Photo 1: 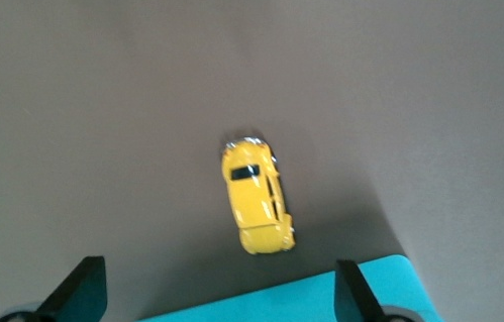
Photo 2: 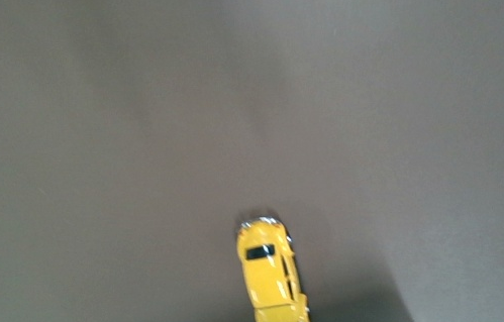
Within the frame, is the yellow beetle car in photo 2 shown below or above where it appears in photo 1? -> Below
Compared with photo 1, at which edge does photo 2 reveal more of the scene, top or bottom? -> Top
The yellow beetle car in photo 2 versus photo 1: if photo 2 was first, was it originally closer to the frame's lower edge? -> Yes
